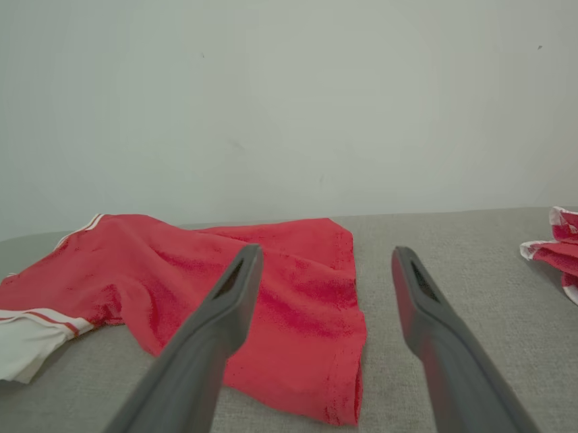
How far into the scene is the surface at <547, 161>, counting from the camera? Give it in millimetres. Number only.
542

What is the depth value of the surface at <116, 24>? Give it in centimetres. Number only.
62.3

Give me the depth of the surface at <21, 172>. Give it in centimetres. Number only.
83.1

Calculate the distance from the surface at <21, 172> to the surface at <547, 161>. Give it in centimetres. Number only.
112.1

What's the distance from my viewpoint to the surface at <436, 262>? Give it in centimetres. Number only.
31.7

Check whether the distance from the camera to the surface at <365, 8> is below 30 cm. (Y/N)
N

